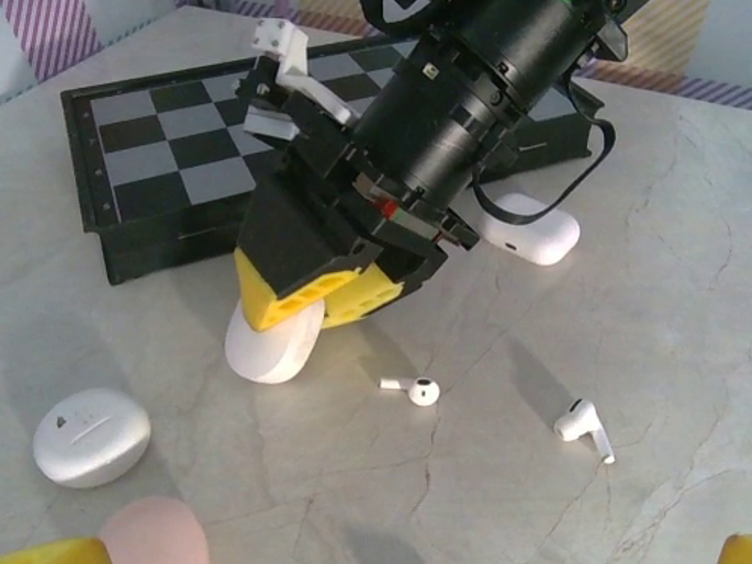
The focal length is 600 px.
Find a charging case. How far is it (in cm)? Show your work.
Pixel: (271, 359)
Edge pixels: (226, 341), (315, 341)
Apparent size = 315 - 226 = 89 px
Real size ≈ 4.7 cm
Distance from the camera = focal length × real size / apparent size = 600 × 4.7 / 89 = 31.7 cm
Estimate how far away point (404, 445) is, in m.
0.286
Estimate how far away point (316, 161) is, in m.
0.237
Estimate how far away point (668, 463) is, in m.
0.280
